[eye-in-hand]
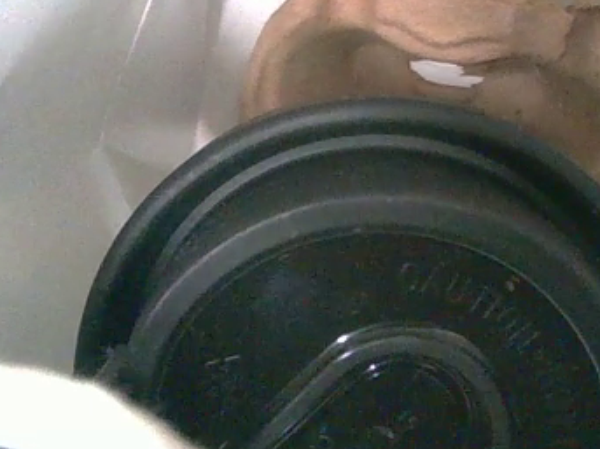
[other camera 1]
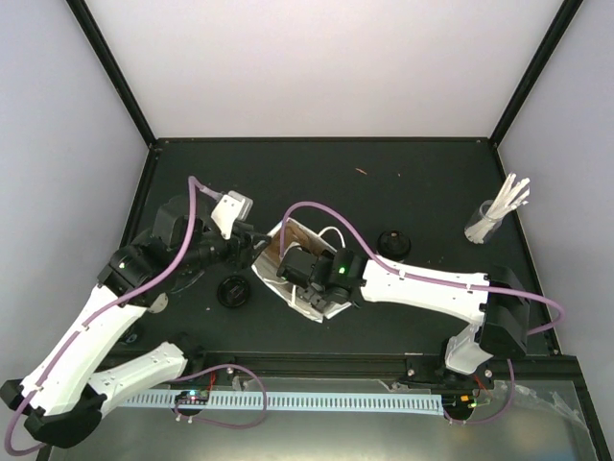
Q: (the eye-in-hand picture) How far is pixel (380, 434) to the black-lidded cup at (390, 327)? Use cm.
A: 1.4 cm
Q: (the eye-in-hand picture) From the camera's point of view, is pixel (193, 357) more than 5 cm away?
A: yes
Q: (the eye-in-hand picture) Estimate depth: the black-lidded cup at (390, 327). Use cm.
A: 8.5 cm
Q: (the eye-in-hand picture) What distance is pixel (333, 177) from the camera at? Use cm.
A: 8.8 cm
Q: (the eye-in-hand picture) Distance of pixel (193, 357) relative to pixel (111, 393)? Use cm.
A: 1.1 cm
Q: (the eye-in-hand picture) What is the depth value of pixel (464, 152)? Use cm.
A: 9.5 cm
